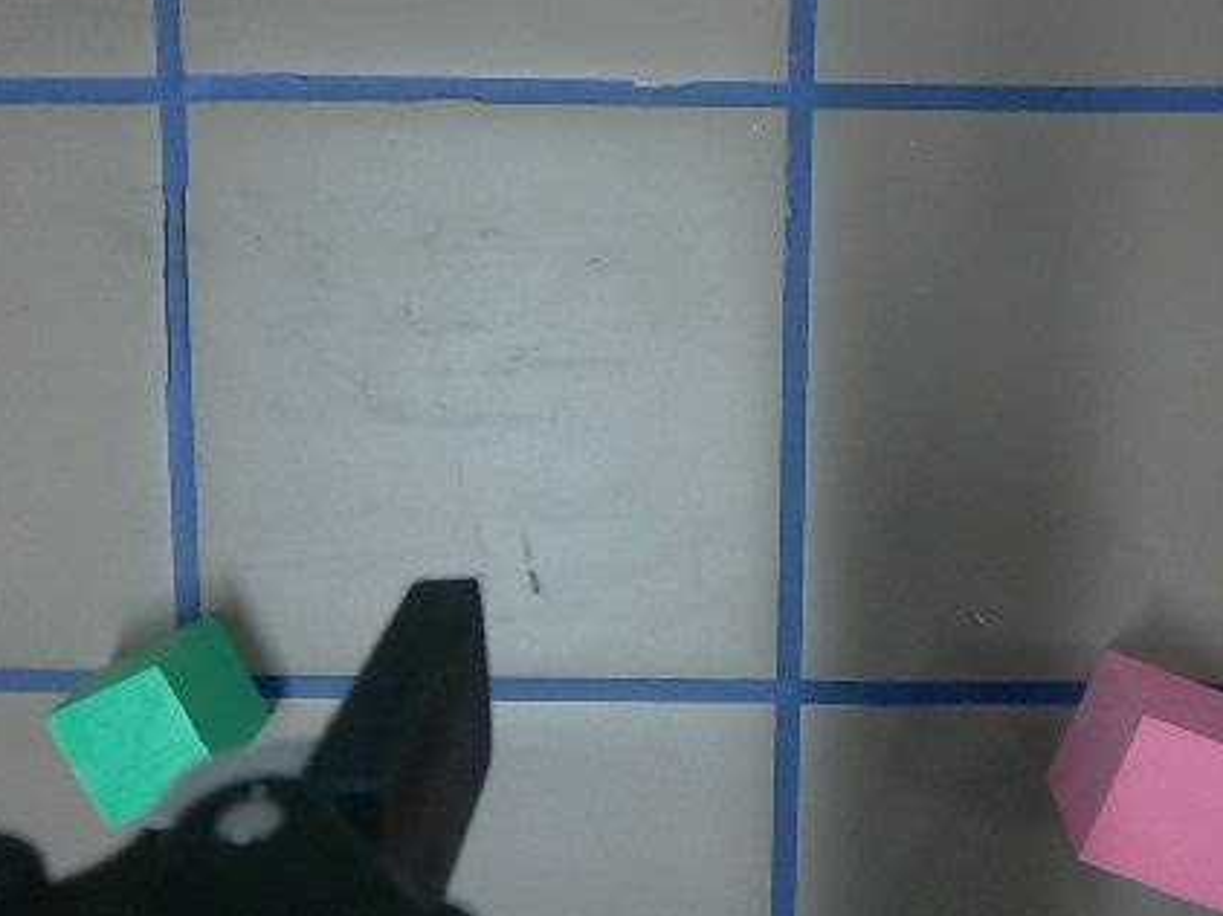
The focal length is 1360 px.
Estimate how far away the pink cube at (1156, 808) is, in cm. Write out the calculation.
Actual size ≈ 7.8 cm
Edges: (1130, 876), (1205, 687)
Size in the image = √((1205 - 1130)² + (876 - 687)²) = 203 px
Depth = focal length · actual size / size in the image = 1360 · 7.8 / 203 = 52.3 cm
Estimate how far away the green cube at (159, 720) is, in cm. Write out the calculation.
Actual size ≈ 4.9 cm
Edges: (119, 659), (191, 767)
Size in the image = √((191 - 119)² + (767 - 659)²) = 130 px
Depth = focal length · actual size / size in the image = 1360 · 4.9 / 130 = 51.3 cm
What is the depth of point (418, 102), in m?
0.511
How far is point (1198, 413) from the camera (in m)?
0.528
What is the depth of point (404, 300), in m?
0.520
